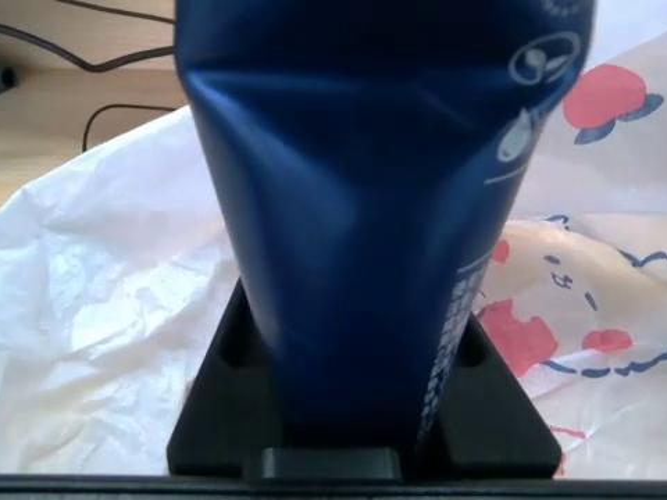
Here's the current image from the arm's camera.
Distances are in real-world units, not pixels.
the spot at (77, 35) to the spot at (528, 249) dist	377 mm
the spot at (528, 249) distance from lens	203 mm
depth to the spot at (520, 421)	74 mm
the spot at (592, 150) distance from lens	183 mm
